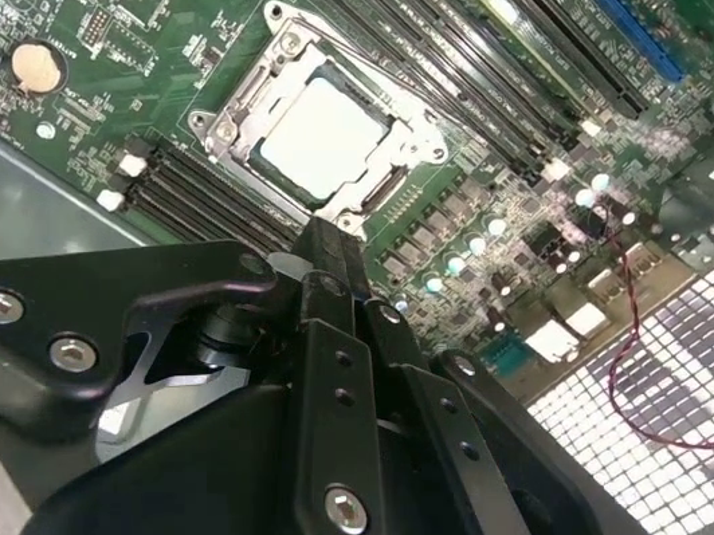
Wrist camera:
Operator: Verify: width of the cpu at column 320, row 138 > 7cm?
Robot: No.
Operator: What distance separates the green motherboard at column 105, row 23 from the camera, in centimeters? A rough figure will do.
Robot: 22cm.
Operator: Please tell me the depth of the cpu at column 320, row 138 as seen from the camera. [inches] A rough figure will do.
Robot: 9in.
